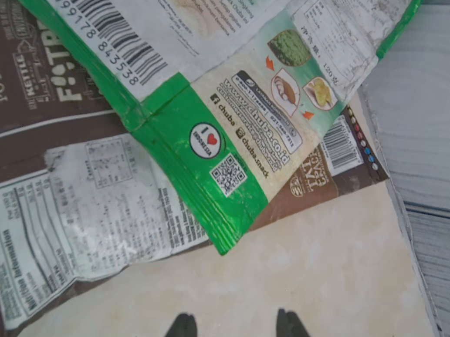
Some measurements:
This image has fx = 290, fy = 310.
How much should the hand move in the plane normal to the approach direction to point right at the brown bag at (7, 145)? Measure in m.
left 0.115 m, up 0.026 m

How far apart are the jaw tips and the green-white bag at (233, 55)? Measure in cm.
around 15.2 cm

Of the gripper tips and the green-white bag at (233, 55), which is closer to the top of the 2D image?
the green-white bag at (233, 55)

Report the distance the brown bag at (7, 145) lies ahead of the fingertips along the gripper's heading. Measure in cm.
around 6.7 cm

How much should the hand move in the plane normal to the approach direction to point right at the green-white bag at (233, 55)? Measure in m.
left 0.005 m, up 0.054 m

